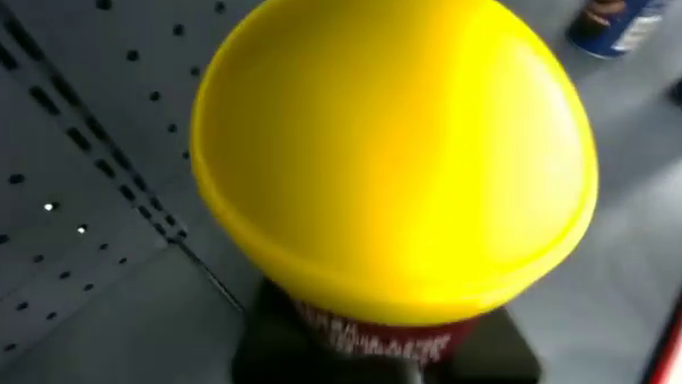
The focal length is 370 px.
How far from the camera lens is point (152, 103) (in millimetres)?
205

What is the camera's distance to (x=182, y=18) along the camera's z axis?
19.3cm

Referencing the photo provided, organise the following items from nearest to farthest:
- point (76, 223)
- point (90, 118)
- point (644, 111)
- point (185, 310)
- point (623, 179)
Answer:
1. point (90, 118)
2. point (76, 223)
3. point (185, 310)
4. point (623, 179)
5. point (644, 111)

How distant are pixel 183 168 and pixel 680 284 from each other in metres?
0.353

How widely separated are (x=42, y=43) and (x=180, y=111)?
7.7cm

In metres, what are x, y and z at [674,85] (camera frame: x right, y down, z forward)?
(0.314, -0.100, 0.360)

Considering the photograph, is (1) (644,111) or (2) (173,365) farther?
(1) (644,111)

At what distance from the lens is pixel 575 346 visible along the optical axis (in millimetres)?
238

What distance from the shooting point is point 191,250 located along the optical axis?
0.863ft

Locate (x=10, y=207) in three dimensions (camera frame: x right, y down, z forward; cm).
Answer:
(-16.1, 0.7, 17.8)

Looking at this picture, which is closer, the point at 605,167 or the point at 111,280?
the point at 111,280

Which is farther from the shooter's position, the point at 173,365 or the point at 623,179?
the point at 623,179

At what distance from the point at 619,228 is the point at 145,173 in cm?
34.1

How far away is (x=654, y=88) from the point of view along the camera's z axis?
381mm

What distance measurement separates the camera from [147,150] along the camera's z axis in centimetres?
21.9

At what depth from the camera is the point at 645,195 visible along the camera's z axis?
0.306 metres

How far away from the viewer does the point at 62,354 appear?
22.6 centimetres

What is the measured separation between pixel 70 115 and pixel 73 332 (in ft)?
0.475

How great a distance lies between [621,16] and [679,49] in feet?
0.455

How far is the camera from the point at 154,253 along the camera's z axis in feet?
0.858

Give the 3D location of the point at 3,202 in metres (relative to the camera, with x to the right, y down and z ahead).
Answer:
(-0.161, 0.005, 0.175)

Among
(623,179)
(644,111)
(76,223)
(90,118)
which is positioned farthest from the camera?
(644,111)

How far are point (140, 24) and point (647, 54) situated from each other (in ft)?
1.610
